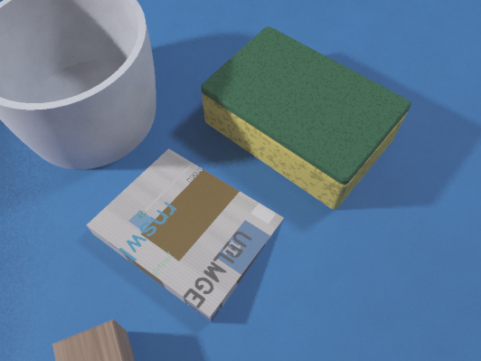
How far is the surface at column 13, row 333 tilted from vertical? 90 deg
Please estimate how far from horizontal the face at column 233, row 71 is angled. 0 deg
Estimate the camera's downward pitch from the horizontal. 61 deg
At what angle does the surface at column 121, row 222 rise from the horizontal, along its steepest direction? 11 deg
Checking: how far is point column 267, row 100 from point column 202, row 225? 8.1 cm
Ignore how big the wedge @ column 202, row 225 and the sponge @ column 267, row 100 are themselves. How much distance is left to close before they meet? 2.1 cm
